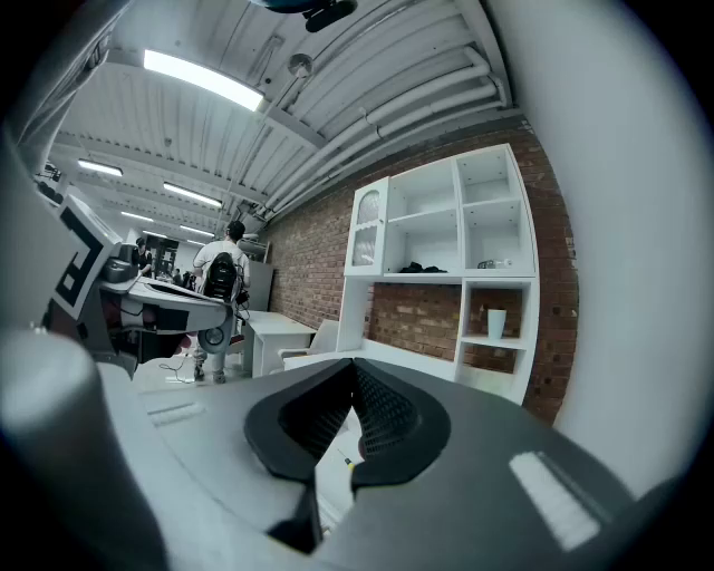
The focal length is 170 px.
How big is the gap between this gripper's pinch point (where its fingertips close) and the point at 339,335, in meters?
1.04

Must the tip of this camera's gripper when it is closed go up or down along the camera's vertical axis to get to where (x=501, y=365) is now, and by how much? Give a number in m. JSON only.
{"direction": "down", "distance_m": 0.408}

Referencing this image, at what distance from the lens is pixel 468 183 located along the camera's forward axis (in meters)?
0.87

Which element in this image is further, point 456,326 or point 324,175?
point 324,175

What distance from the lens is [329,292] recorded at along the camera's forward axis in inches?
68.82

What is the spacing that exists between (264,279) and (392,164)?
2597 millimetres

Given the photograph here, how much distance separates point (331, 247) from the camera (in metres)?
1.87

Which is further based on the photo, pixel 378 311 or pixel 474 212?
pixel 378 311

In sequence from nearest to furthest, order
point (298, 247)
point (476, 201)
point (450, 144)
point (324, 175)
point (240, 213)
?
point (476, 201) → point (450, 144) → point (324, 175) → point (298, 247) → point (240, 213)

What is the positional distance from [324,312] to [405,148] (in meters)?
1.91

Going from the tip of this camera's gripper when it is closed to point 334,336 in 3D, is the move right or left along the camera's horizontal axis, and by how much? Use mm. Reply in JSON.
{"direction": "left", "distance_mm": 199}

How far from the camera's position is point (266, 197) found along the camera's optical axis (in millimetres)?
3127

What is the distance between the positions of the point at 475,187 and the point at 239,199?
4472 mm

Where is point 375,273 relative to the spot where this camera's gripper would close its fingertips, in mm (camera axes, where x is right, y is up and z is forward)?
(114, 92, 842)

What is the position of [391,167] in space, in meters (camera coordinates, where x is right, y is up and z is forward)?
(0.346, 1.133, 1.486)

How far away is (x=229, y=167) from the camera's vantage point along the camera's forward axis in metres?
2.25

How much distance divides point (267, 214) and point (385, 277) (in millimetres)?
3382

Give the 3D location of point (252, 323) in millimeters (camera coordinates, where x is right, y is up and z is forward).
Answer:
(-1057, -442, 1528)

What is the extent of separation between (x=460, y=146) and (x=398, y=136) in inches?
22.41

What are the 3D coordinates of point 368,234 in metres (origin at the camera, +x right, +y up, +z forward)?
(0.078, 0.295, 1.055)

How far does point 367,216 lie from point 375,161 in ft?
3.59

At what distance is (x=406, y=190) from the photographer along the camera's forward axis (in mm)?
1086

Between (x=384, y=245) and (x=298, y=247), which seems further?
(x=298, y=247)

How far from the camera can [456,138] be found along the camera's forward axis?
3.425 ft

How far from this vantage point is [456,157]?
715mm

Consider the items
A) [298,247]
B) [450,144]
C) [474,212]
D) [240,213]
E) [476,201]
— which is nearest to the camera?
[474,212]

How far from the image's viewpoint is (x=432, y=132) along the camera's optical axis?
1197 millimetres
